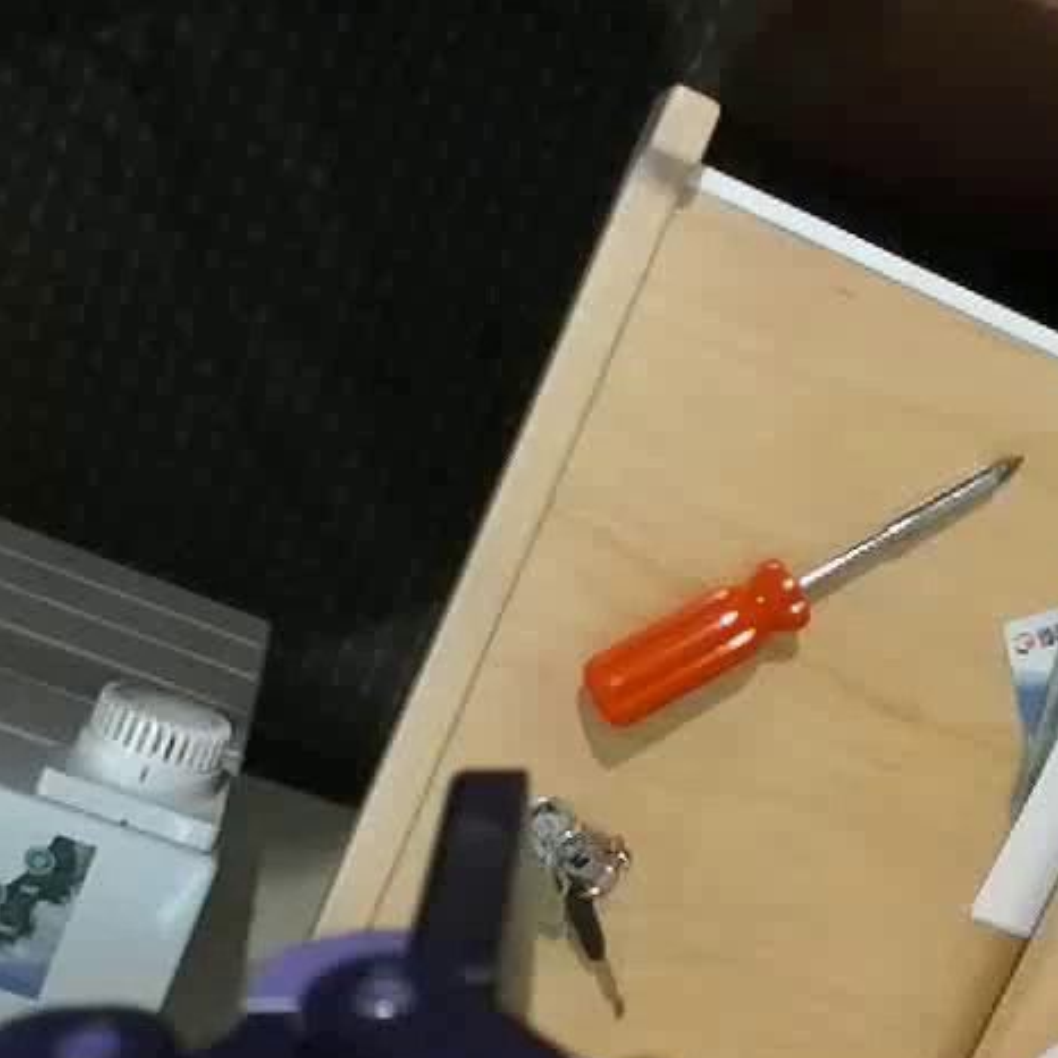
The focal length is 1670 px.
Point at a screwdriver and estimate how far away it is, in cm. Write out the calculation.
Pixel: (718, 627)
Endpoints: (594, 701), (1021, 460)
Size in pixels = √((1021 - 594)² + (701 - 460)²) = 490 px
Real size ≈ 19.2 cm
Depth = focal length · real size / size in pixels = 1670 · 19.2 / 490 = 65.4 cm
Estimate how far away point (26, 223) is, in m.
1.209
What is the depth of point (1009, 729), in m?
0.680
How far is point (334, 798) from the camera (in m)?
1.353
